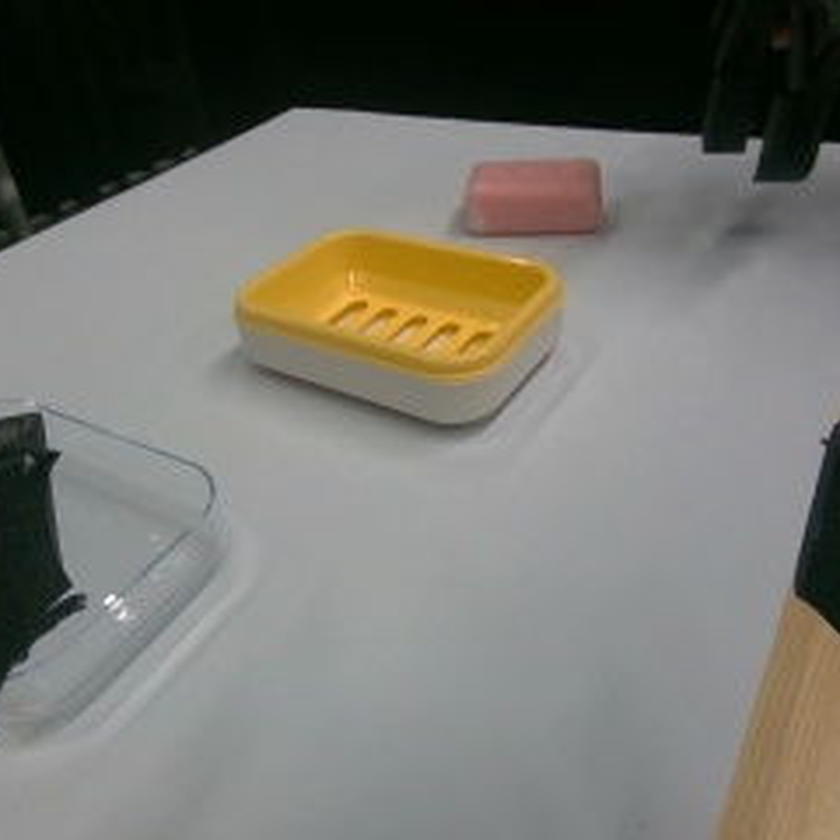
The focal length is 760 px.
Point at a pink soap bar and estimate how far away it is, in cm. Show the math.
Position in the image: (530, 197)
Edge pixels: (467, 196), (600, 196)
Apparent size = 600 - 467 = 133 px
True size ≈ 7.4 cm
Depth = focal length * true size / apparent size = 760 * 7.4 / 133 = 42.3 cm
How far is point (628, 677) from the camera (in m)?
0.21
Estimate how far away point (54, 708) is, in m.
0.22
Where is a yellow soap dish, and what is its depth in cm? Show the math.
Position in the image: (411, 323)
Edge pixels: (242, 292), (547, 353)
Apparent size = sqrt((547 - 242)^2 + (353 - 292)^2) = 311 px
True size ≈ 13.8 cm
Depth = focal length * true size / apparent size = 760 * 13.8 / 311 = 33.7 cm
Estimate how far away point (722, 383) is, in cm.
31.3
